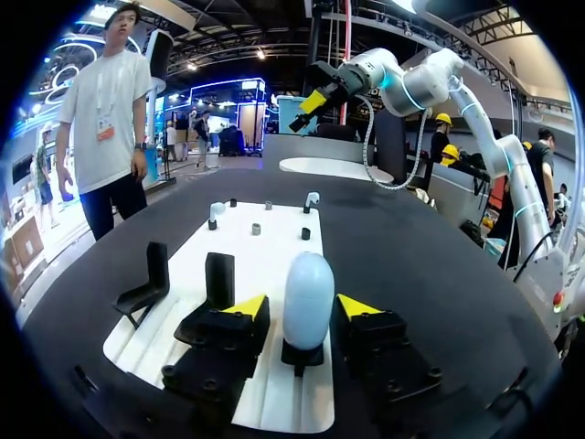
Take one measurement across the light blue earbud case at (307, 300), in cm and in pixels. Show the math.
Real size ≈ 2.2 cm
Endpoints: (283, 299), (332, 303)
Size in pixels = √((332 − 283)² + (303 − 299)²) = 49 px
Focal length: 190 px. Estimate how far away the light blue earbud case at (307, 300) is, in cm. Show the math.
Depth = focal length × real size / size in pixels = 190 × 2.2 / 49 = 8.5 cm
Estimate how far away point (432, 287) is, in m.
0.161
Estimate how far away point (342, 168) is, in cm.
97.4
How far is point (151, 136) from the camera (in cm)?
226.9
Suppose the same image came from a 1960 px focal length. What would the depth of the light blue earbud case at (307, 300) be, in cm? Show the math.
Depth = focal length × real size / size in pixels = 1960 × 2.2 / 49 = 88.0 cm
